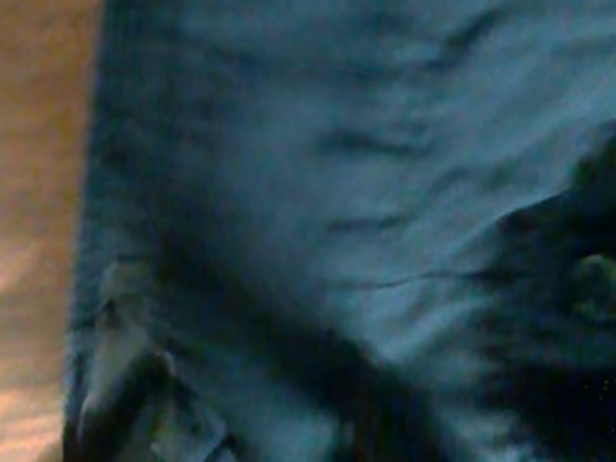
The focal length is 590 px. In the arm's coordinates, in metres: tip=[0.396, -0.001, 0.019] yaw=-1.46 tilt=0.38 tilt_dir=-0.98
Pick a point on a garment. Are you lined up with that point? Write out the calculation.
Garment: at (403, 6)
Where the gripper would land: (215, 290)
Offset right in the image ≈ 0.040 m
Offset up in the image ≈ 0.056 m
Image right, in the arm's axes = (cos(yaw), sin(yaw)) = (cos(-1.46), sin(-1.46)) = (0.111, -0.994)
Image up, in the arm's axes = (-sin(yaw), cos(yaw)) = (0.994, 0.111)
Move = offset right × image right + offset up × image up = 0.040 × (0.111, -0.994) + 0.056 × (0.994, 0.111) = (0.060, -0.034) m
Target = tip + move = (0.396, -0.001) + (0.060, -0.034) = (0.456, -0.035) m
Length of the move = √(0.060² + (-0.034)²) = 0.069 m
Lined up (within 0.02 m)? 0.069 ≥ 0.02, so no
